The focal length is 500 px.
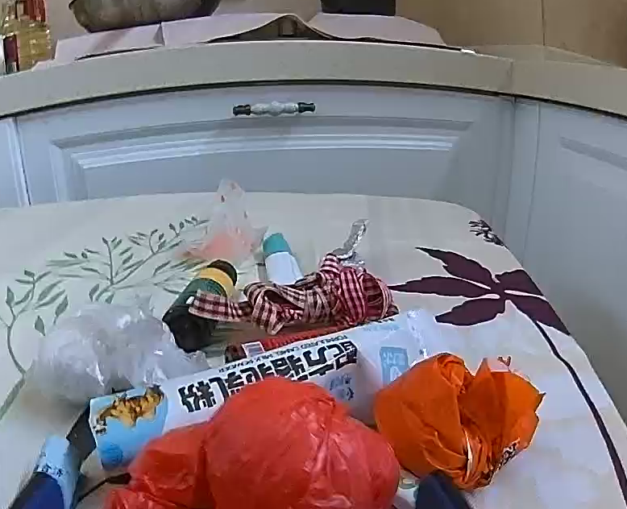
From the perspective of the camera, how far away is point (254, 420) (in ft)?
0.316

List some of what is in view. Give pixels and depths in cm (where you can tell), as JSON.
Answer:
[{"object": "white printed tube box", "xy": [218, 392]}, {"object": "clear plastic wad", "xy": [95, 351]}, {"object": "orange bag", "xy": [457, 414], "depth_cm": 12.9}, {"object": "crumpled red plastic bag", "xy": [263, 495], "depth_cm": 8.7}, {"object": "dark bottle", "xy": [190, 328], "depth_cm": 20.4}, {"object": "red checked cloth", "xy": [320, 303], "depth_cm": 22.7}]

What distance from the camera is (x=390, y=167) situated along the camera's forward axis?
78.7 cm

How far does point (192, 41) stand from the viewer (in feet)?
2.291

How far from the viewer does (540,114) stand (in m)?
0.731

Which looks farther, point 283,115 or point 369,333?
point 283,115

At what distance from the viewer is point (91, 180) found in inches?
27.49

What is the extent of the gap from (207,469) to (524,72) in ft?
2.646

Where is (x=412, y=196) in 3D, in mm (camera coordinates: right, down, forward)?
(163, -98, 812)

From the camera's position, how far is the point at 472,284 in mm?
295

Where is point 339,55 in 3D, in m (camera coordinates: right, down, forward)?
(0.046, -0.296, 0.696)

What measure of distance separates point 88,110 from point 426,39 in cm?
59.9

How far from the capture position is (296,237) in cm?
37.5

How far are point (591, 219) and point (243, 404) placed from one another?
68.5 cm

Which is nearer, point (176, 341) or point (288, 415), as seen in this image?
point (288, 415)

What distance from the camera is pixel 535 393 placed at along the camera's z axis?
0.137m

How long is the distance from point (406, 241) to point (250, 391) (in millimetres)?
283

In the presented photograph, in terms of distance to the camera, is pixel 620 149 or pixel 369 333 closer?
pixel 369 333
